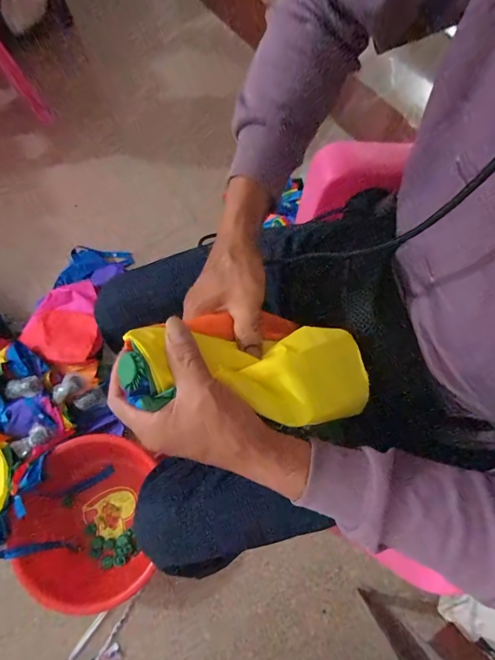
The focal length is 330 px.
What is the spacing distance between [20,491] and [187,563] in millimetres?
499

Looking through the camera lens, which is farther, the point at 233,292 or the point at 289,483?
the point at 233,292

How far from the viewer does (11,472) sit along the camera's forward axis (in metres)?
0.672

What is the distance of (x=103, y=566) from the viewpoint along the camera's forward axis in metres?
0.668

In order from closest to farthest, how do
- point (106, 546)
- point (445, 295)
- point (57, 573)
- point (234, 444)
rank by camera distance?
point (234, 444)
point (445, 295)
point (57, 573)
point (106, 546)

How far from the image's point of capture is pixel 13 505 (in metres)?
0.648

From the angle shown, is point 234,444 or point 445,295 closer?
point 234,444

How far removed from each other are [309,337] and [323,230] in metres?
0.217

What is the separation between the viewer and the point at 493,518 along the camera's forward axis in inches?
9.32

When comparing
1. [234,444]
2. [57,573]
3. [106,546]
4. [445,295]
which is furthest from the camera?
[106,546]

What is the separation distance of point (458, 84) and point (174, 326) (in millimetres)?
259

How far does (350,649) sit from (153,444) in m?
0.767

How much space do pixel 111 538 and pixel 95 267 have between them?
0.710 m

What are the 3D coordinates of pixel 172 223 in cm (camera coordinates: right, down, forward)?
(-22.6, -30.7, 101.1)

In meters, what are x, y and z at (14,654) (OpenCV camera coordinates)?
(-0.503, 0.701, 0.629)

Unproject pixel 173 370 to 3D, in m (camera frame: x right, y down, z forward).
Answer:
(-0.057, 0.032, 0.251)

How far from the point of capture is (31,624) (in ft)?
2.132

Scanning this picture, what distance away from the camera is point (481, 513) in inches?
9.43

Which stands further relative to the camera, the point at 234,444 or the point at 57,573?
the point at 57,573

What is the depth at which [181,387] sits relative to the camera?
0.244 metres

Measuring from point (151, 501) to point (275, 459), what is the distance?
0.248m

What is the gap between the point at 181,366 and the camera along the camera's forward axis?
0.249 metres

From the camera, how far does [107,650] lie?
0.625m
